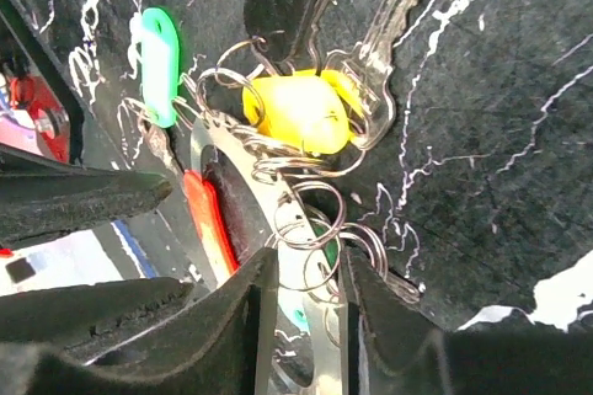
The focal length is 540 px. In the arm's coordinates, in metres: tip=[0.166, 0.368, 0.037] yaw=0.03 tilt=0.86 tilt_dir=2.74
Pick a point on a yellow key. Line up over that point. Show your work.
Yellow key: pixel (304, 112)
Spot straight below the gripper: (353, 230)
Offset right in the picture ≈ -0.016 m
Offset up in the picture ≈ 0.034 m
Picture right, in the arm's axes = (cos(yaw), sin(yaw)) = (cos(0.03), sin(0.03)) = (1.000, 0.030)
Picture up, in the arm's axes = (-sin(yaw), cos(yaw)) = (-0.030, 1.000)
Move = offset right · picture right + offset up · picture up = -0.016 · (1.000, 0.030) + 0.034 · (-0.030, 1.000) = (-0.017, 0.034) m
Target = tip + move = (0.166, 0.368) + (-0.017, 0.034) = (0.149, 0.402) m
Length of the move = √((-0.017)² + 0.034²) = 0.038 m
Lined up before moving (within 0.02 m)? 0.038 ≥ 0.02, so no
